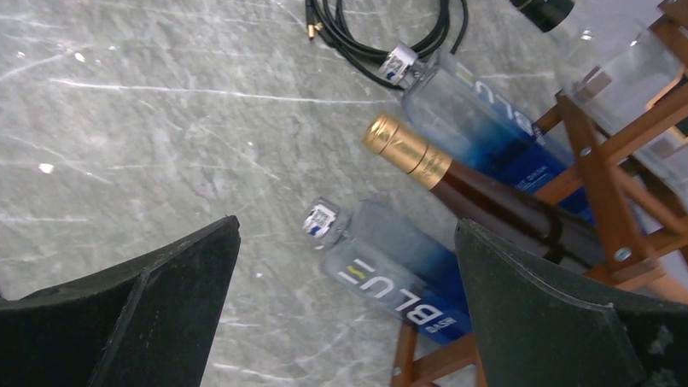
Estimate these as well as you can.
Along the image's vertical axis, the black cap at (555,2) is displaced from the wine bottle at (529,222) in this direction: up.
From the jaws, the wine bottle at (529,222) is off to the right as seen in the photo.
For the wine rack at (630,271) to be centred across the width of the image, it must move to the left.
